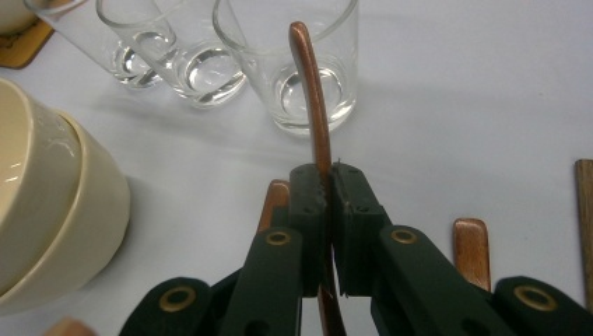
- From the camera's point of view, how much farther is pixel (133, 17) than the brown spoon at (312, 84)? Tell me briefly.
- 11.6 cm.
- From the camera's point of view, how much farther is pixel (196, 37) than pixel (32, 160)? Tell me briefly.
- 5.2 cm.
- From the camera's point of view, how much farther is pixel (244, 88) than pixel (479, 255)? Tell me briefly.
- 8.8 cm.
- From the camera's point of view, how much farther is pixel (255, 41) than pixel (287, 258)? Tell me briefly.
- 13.8 cm.
